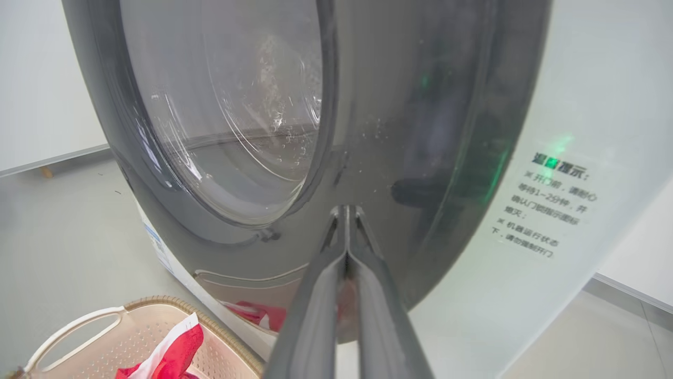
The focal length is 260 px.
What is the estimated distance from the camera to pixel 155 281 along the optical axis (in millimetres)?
561

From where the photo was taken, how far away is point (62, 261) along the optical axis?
1.851ft

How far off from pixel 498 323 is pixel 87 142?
113.3 cm

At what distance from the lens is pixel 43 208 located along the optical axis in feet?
2.31

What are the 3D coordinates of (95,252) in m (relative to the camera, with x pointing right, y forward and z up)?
(-0.572, 0.604, -0.155)

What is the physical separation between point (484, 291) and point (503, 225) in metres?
0.04

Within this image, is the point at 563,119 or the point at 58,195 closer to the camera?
the point at 563,119

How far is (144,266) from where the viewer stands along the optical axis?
0.59 metres

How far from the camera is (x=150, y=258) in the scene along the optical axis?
2.020 feet

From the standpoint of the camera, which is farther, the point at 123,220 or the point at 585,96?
the point at 123,220

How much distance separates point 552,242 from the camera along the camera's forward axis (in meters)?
0.10

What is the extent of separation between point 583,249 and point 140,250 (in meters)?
0.80

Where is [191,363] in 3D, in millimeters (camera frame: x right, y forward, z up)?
(-204, 362, -252)

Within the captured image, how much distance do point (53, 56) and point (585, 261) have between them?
111.4 cm

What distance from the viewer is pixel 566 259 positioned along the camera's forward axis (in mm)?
103

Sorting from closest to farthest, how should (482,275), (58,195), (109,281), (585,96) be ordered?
(585,96) < (482,275) < (109,281) < (58,195)

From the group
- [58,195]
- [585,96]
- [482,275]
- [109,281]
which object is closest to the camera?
[585,96]

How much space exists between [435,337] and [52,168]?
4.015ft

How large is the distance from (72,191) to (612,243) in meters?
1.16

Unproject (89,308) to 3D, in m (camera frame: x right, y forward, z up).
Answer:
(-0.477, 0.483, -0.234)

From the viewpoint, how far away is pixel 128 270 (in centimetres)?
57.4

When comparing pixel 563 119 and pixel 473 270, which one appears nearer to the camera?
pixel 563 119

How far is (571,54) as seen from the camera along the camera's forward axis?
0.267 ft
